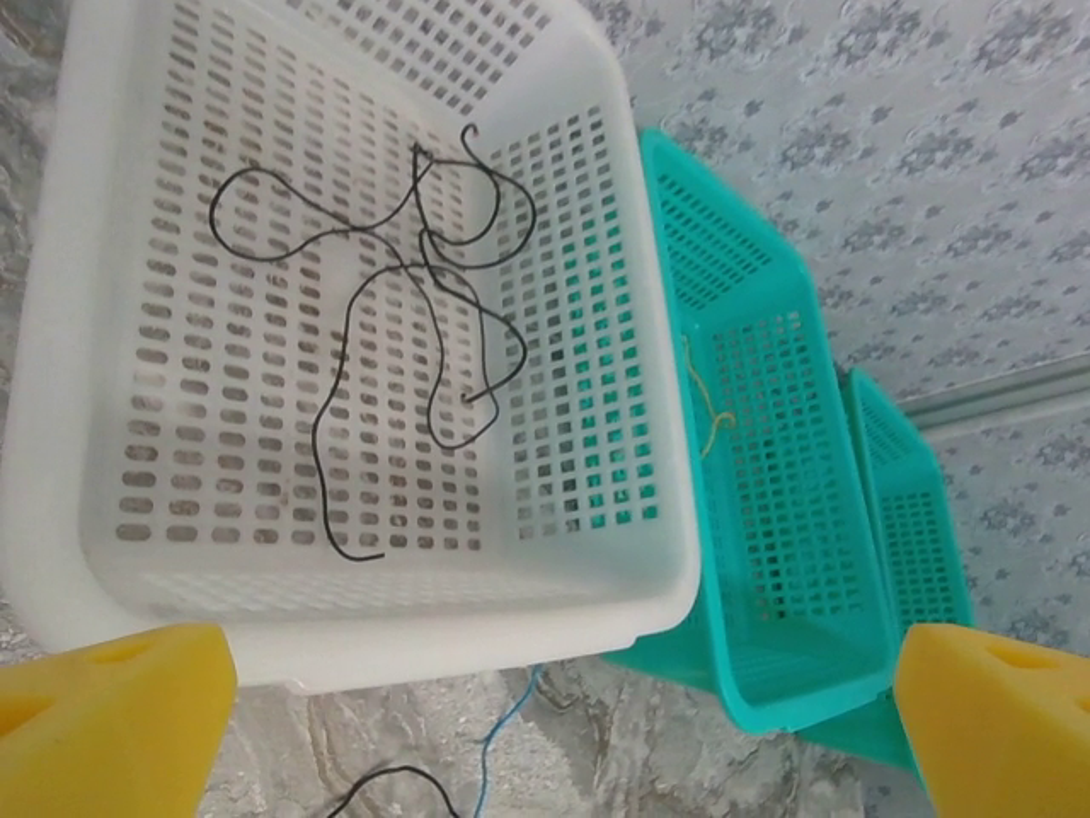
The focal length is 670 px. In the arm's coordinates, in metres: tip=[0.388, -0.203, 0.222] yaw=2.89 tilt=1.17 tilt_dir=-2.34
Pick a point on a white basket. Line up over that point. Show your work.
White basket: at (176, 358)
Where the gripper would land: (86, 710)
Gap right in the image ≈ -0.007 m (measured parallel to the ground, though from here the point appears right of the landing spot)
Gap up in the image ≈ 0.124 m
Image right, in the arm's axes = (cos(yaw), sin(yaw)) = (cos(2.89), sin(2.89)) = (-0.969, 0.249)
Image up, in the arm's axes = (-sin(yaw), cos(yaw)) = (-0.249, -0.969)
Move = gap right * image right + gap up * image up = -0.007 * (-0.969, 0.249) + 0.124 * (-0.249, -0.969) = (-0.024, -0.122) m
Target = tip + move = (0.388, -0.203) + (-0.024, -0.122) = (0.364, -0.325) m
Distance to move = sqrt((-0.024)^2 + (-0.122)^2) = 0.124 m
Lined up before the move (within 0.02 m)? 0.124 >= 0.02, so no
